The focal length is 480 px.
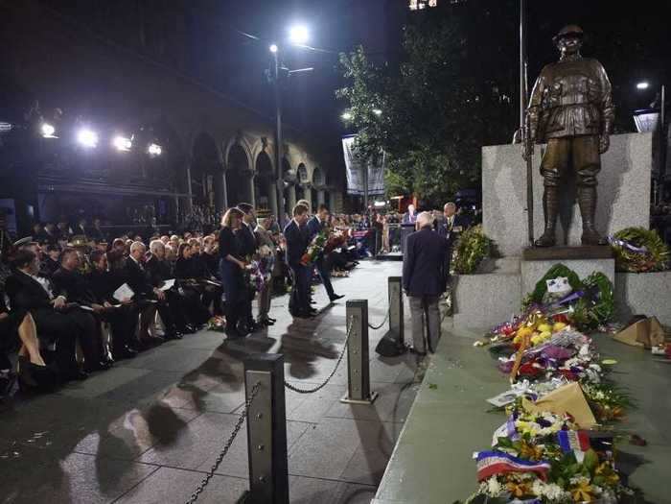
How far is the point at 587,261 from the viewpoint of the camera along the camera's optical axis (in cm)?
599

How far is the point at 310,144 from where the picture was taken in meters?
33.9

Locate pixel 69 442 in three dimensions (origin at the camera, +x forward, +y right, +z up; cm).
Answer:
(435, -239, -171)

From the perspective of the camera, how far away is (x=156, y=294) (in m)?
7.75

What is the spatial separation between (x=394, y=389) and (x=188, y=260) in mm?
5099

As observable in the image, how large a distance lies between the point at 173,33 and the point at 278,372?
21006 millimetres

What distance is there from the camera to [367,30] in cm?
4044

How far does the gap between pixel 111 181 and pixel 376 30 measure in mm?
31203

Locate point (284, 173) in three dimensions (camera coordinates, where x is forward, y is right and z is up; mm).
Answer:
(28422, -3011, 4614)

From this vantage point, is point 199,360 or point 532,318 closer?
point 532,318

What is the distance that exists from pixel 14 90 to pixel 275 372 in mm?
14349

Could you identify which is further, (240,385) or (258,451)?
(240,385)

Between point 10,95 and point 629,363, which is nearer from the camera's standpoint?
point 629,363

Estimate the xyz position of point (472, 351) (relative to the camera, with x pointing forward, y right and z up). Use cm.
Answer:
(549, 155, -113)

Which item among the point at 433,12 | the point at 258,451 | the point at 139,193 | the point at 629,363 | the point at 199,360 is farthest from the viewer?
the point at 139,193

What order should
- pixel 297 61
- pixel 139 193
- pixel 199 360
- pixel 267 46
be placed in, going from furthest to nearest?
1. pixel 297 61
2. pixel 267 46
3. pixel 139 193
4. pixel 199 360

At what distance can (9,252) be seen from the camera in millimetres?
6105

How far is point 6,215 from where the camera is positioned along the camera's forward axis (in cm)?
1280

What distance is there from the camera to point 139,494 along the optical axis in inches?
137

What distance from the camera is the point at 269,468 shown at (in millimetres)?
2840

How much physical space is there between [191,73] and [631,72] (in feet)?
55.1

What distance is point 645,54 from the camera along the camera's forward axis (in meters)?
10.9

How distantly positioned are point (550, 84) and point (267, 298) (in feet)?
19.0
